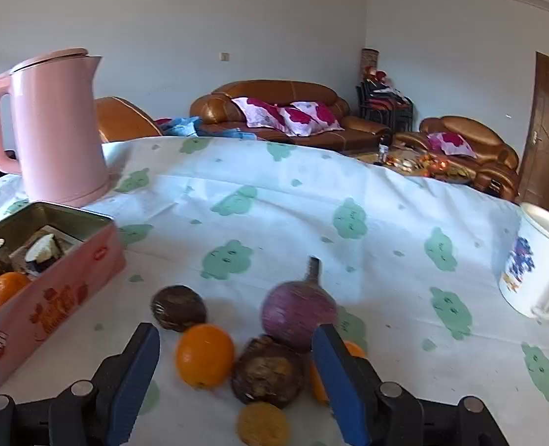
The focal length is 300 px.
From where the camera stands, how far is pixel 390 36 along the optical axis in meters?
3.62

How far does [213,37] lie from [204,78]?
43.1cm

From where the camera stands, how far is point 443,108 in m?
3.45

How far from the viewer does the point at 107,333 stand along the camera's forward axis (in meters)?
0.18

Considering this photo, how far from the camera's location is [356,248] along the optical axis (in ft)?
1.04

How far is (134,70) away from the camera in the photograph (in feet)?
6.95

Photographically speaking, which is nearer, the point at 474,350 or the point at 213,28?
the point at 474,350

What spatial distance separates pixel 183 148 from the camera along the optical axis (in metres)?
0.45

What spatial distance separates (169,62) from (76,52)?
7.960 ft

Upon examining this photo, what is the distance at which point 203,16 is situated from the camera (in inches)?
90.87

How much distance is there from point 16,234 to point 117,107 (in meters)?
1.24

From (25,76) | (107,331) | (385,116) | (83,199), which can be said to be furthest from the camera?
(385,116)

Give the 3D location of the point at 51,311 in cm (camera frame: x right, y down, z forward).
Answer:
(-16.5, 6.4, 17.3)

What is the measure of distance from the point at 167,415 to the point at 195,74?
288.6 cm

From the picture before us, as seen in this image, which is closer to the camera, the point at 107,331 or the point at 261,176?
the point at 107,331

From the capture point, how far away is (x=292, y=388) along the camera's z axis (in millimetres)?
148

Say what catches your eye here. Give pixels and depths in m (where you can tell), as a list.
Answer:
- tabletop [280, 216]: 0.357 m
- orange [205, 355]: 0.154 m
- mug [541, 270]

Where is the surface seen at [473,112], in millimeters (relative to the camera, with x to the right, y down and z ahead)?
(2641, -1478, 3154)
